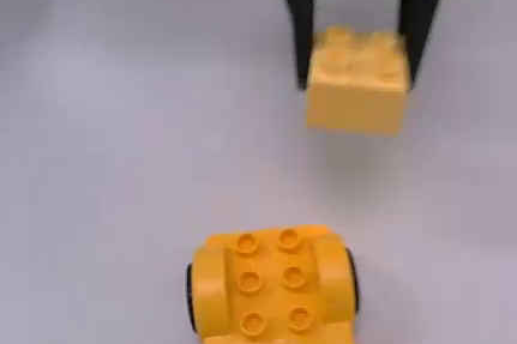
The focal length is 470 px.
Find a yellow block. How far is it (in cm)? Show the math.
Location: (358, 88)
Edge pixels: (310, 75), (407, 86)
Size in pixels = sqrt((407 - 310)^2 + (86 - 75)^2) = 98 px
Physical size ≈ 3.0 cm
Depth = focal length * physical size / size in pixels = 470 * 3.0 / 98 = 14.4 cm
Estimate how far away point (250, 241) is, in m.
0.180
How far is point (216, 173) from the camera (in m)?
0.226
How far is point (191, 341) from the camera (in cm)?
18.0
